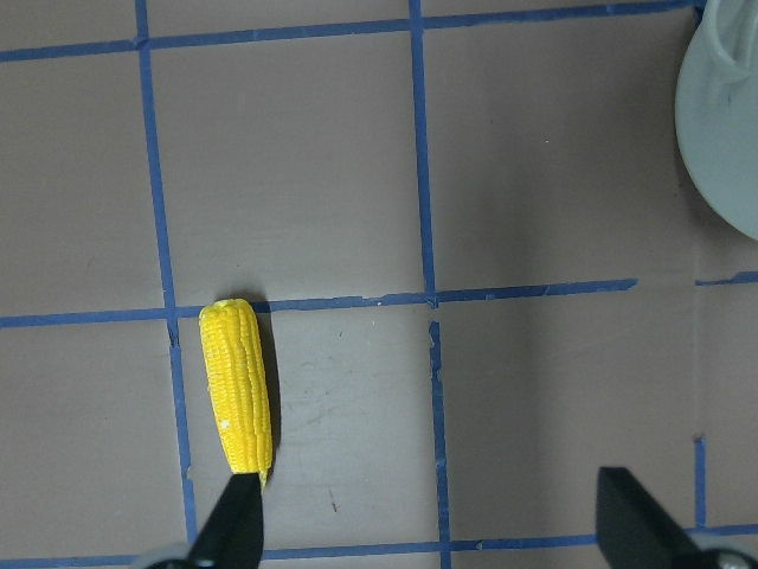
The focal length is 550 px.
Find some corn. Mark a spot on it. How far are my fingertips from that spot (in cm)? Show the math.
Where the fingertips would meet: pixel (424, 483), depth ≈ 16.0 cm
Corn: pixel (230, 337), depth ≈ 47.1 cm
Ahead = object depth − fingertip depth = 47.1 − 16.0 = 31.1 cm
Right of the fingertips ≈ -14.3 cm
Down from the fingertips ≈ -1.4 cm
Total distance = √(ahead² + right² + down²) = √(31.1² + (-14.3)² + (-1.4)²) = 34.3 cm
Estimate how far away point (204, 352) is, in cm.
48.2
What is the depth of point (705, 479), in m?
0.517
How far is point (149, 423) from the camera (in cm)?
52.7
